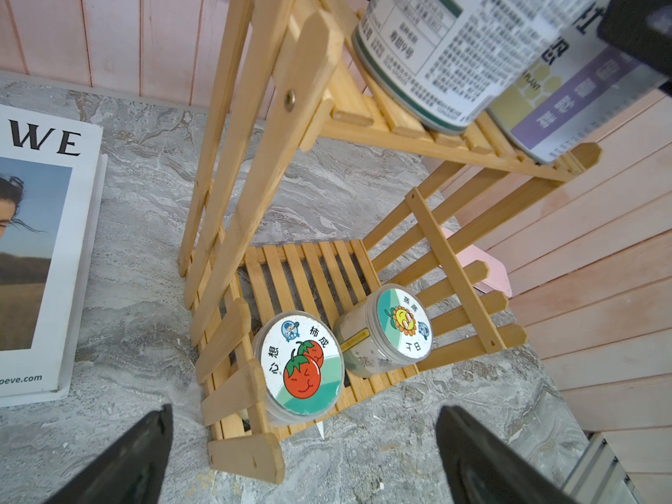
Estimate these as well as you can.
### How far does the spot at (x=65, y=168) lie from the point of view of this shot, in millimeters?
Maybe 257 millimeters.

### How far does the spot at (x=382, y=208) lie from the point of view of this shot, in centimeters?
Looks like 58.9 centimeters.

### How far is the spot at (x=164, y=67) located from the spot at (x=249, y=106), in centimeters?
I get 40.8 centimeters.

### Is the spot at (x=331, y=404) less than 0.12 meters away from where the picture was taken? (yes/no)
no

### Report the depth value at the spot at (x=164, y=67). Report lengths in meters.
I'd say 0.410 meters.

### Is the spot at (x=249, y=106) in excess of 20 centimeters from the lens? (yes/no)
no

